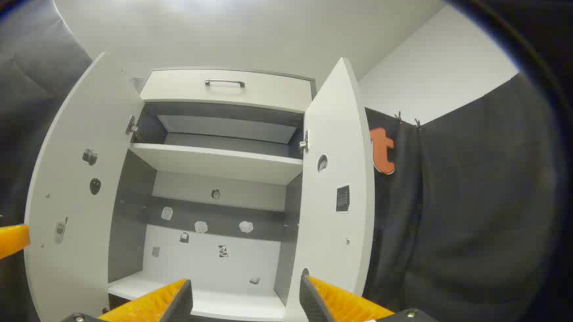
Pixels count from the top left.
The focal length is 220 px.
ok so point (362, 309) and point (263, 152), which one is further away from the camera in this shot point (263, 152)
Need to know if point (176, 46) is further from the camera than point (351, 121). yes
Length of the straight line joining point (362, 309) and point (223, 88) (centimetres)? 64.3 centimeters
